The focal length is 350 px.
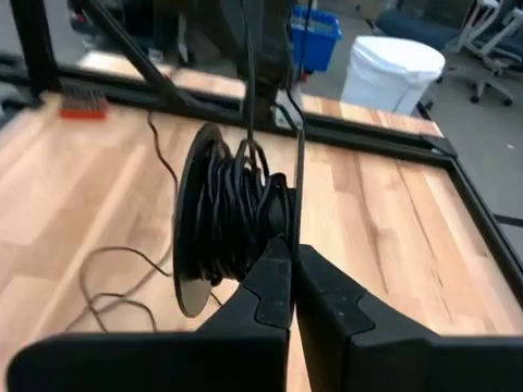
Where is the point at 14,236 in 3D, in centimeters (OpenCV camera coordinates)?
(-26.6, 4.4, 37.4)

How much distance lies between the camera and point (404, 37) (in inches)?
89.56

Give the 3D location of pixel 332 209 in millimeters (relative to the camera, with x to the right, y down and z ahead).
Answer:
(102, 20, 506)

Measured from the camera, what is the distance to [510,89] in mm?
3382

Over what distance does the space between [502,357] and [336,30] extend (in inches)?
82.03

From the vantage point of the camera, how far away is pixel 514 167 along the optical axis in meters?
2.288

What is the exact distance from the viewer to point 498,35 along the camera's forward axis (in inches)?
110.60

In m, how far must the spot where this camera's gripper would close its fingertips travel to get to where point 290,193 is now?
0.026

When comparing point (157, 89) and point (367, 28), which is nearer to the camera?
point (157, 89)

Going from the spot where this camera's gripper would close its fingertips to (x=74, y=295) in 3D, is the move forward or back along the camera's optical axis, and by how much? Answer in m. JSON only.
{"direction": "forward", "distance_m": 0.230}

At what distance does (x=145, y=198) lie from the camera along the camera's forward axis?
451 millimetres

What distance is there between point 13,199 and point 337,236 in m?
0.400

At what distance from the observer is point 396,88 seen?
1.601 meters

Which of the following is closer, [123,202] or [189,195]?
[189,195]

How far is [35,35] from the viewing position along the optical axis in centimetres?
52.2

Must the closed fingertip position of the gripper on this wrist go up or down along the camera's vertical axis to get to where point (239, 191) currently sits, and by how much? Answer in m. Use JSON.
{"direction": "up", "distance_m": 0.021}

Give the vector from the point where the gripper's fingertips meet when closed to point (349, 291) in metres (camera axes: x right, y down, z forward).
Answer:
(0.008, 0.001, -0.036)

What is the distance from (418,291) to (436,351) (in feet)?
1.437

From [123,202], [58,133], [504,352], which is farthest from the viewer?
[58,133]

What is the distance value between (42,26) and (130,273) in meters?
0.411

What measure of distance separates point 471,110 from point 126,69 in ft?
9.666

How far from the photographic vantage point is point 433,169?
63.6cm

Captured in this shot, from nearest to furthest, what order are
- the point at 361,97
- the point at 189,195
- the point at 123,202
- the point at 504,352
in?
the point at 504,352 → the point at 189,195 → the point at 123,202 → the point at 361,97

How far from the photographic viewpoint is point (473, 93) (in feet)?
10.234

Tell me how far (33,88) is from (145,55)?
0.658 ft

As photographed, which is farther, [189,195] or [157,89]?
[157,89]

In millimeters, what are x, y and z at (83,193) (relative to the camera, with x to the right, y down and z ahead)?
(-224, -3, 438)
